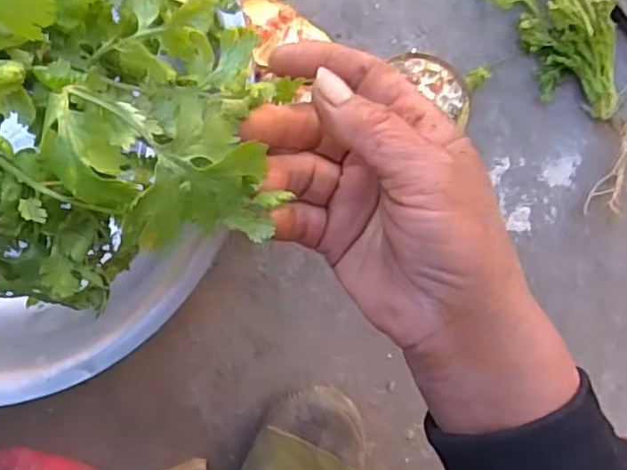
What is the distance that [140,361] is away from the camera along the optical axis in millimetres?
447

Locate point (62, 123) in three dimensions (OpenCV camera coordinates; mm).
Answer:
(-76, -33, 180)

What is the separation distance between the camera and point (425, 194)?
9.24 inches

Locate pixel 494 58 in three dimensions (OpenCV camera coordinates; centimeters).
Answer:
(12.5, -12.2, 46.7)

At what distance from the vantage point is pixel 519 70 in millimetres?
468

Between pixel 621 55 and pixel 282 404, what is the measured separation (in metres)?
0.347

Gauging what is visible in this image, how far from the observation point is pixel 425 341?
0.259 metres

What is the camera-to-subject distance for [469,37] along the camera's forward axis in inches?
18.31

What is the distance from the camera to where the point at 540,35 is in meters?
0.457

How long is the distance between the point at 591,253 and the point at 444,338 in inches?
11.20

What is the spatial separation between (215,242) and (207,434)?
0.198 metres

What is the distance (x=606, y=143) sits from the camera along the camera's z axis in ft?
1.579

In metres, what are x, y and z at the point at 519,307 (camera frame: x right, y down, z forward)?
(0.079, 0.030, 0.250)

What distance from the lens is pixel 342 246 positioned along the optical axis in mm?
288

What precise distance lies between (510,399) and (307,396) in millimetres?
217

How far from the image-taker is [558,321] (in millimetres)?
494

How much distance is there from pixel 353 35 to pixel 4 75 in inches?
12.41
